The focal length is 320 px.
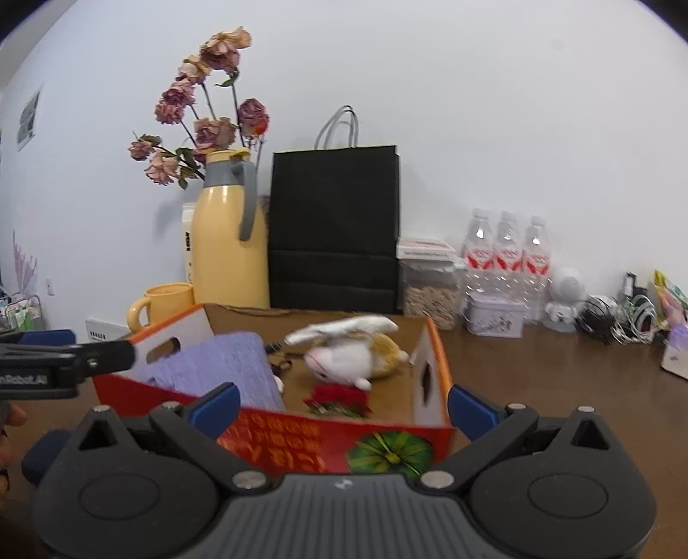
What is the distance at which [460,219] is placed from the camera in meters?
0.619

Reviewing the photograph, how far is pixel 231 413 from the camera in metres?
0.116

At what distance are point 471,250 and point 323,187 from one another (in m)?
0.311

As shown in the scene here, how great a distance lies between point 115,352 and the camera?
15.2 centimetres

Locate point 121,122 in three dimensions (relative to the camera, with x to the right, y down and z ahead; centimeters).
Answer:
(-75.8, -63.6, 74.4)

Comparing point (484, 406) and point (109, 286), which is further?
point (109, 286)

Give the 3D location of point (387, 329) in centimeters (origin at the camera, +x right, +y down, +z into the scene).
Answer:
(4.2, 1.9, 31.5)

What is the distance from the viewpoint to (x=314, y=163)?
563 millimetres

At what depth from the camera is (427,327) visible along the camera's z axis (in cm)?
38.0

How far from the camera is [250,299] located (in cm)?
52.4

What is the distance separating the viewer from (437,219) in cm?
63.1

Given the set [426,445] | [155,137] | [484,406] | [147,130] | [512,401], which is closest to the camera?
[484,406]

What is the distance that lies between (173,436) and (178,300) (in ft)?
1.648

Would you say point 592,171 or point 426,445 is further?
point 592,171

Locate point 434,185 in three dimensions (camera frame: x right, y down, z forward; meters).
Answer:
(0.187, -0.258, 0.612)

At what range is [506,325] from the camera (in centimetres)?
52.0

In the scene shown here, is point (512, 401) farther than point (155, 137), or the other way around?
point (155, 137)

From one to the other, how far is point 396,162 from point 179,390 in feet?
1.563

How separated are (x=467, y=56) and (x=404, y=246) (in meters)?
0.485

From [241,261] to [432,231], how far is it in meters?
0.390

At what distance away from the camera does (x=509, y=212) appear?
1.906ft

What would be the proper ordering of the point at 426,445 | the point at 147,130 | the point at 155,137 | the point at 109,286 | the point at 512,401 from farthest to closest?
the point at 109,286, the point at 147,130, the point at 155,137, the point at 512,401, the point at 426,445

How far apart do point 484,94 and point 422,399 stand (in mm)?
635
